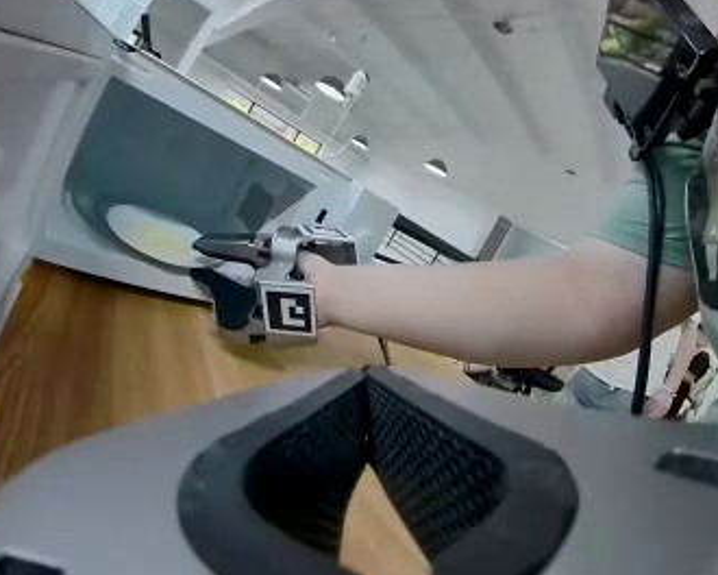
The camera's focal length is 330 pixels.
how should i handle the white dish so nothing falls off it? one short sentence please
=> grip it firmly by the rim and keep it level as you move it.
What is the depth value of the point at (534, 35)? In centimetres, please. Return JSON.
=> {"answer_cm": 272.6}
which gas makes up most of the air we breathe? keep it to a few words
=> nitrogen
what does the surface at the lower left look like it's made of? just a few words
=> light brown wood
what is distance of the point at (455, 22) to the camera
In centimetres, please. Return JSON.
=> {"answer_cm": 320.2}
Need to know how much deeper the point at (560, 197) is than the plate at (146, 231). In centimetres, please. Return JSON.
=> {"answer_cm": 497.7}
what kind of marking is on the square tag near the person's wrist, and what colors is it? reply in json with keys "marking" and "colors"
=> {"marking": "blocky square marker pattern", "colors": ["black", "white"]}
